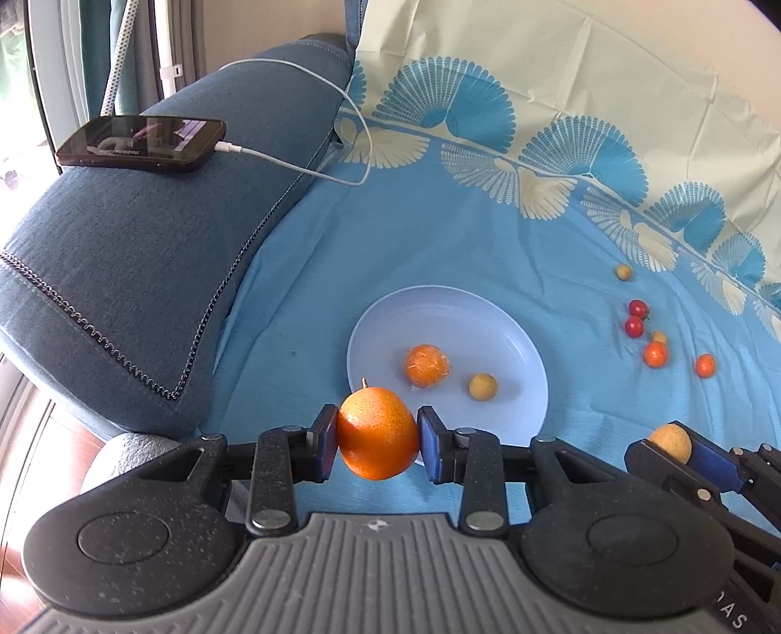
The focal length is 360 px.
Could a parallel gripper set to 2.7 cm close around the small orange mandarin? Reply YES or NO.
NO

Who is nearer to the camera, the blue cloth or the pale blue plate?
pale blue plate

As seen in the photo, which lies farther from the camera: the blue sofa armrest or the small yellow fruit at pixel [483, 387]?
small yellow fruit

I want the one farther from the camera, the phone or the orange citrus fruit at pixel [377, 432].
phone

